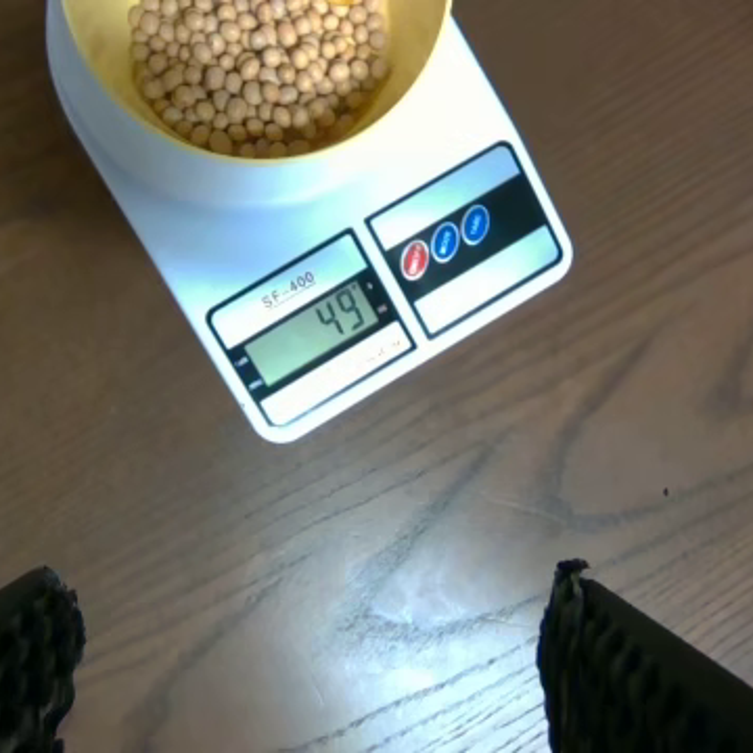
What left/right and up/down correction puts the beans at (260, 76) dead ahead of the jaws, in millimetres?
left 19 mm, up 63 mm

Is 80 mm more than the distance from the fingertips to the scale at (344, 220)? Answer yes or no.
no

Is the gripper going to be short of the beans at (260, 76) even after moving 100 mm in the direction it points? Answer yes or no.
yes

How far would the fingers have to move in a straight line to touch the display at (323, 325), in millimetres?
184 mm

